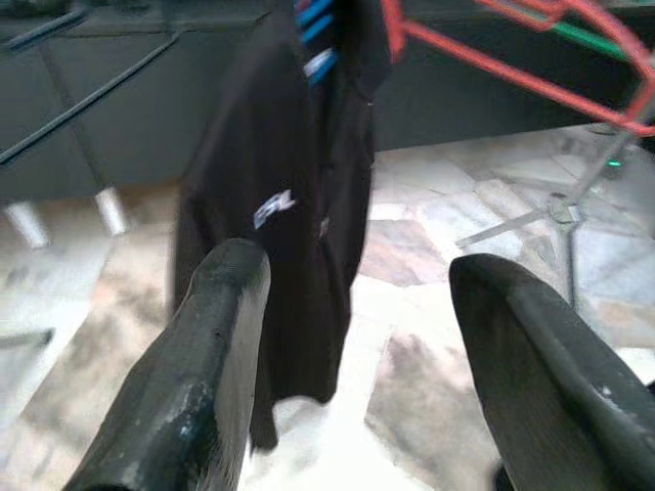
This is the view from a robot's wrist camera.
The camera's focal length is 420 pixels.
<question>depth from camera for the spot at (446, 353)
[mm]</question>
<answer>930 millimeters</answer>
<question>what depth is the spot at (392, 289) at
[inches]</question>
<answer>40.9 inches</answer>
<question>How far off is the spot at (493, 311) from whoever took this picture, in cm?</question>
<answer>7.9 centimeters</answer>
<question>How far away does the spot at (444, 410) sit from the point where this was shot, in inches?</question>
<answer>33.1 inches</answer>
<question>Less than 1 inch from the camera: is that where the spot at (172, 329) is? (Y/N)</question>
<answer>N</answer>
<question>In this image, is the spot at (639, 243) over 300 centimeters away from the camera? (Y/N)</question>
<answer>N</answer>
